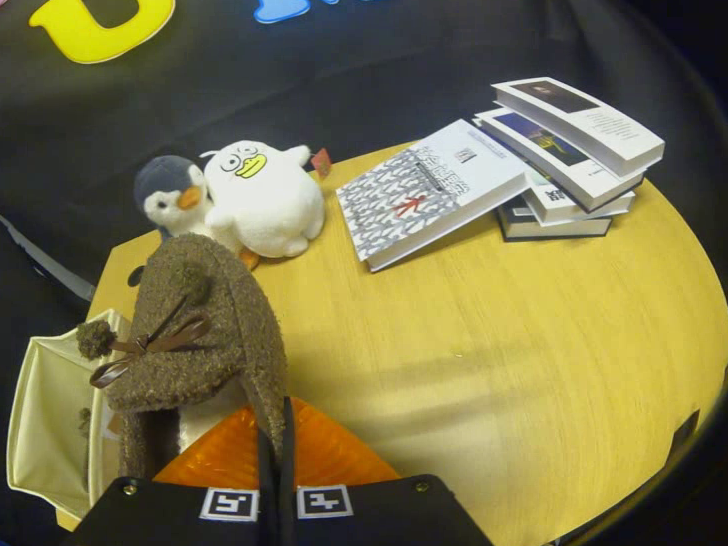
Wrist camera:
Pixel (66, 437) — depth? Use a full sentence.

Pixel (66, 437) has a depth from the camera of 24.0 centimeters.

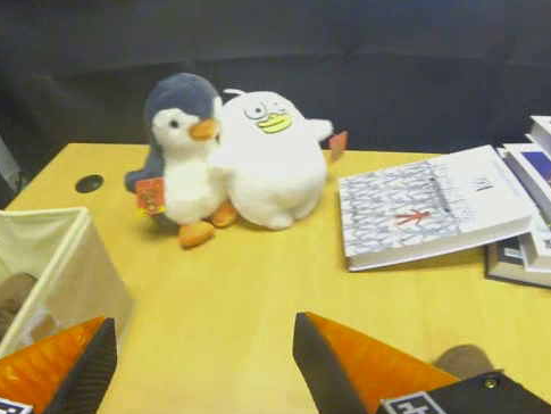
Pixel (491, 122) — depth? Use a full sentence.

Pixel (491, 122) has a depth from the camera of 73.3 centimeters.

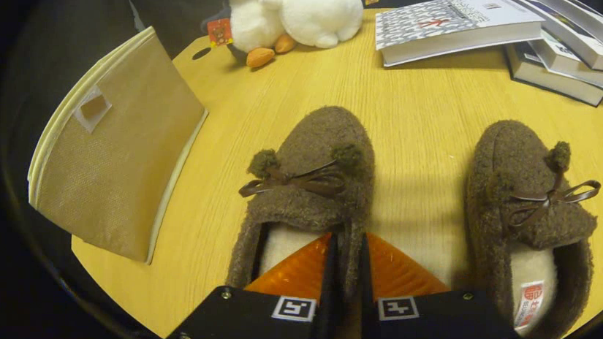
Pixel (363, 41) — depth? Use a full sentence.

Pixel (363, 41) has a depth from the camera of 32.6 centimeters.

